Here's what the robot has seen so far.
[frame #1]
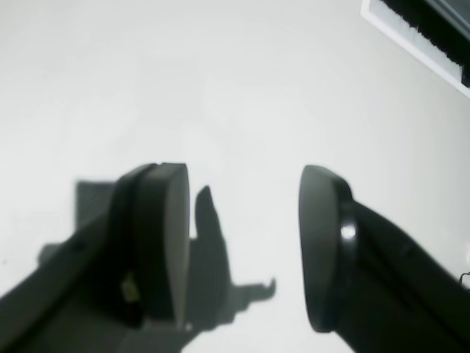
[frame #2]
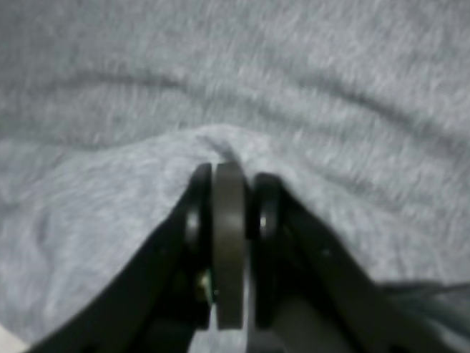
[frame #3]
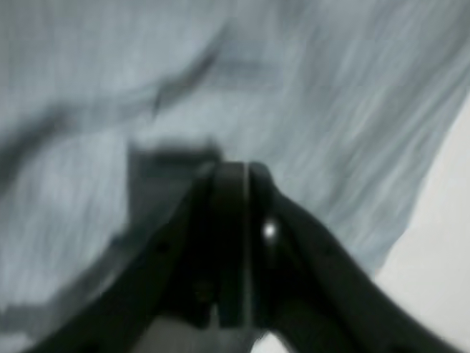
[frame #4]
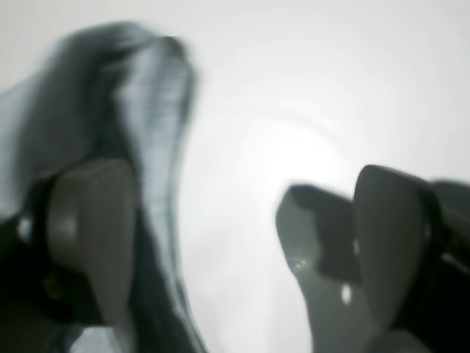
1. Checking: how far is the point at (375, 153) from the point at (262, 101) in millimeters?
66
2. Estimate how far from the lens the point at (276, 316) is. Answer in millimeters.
197
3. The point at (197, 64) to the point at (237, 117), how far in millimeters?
42
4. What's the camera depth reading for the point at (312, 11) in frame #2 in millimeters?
211
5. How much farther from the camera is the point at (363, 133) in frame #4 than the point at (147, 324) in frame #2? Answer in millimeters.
122
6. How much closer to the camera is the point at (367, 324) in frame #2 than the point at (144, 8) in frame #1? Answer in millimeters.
204
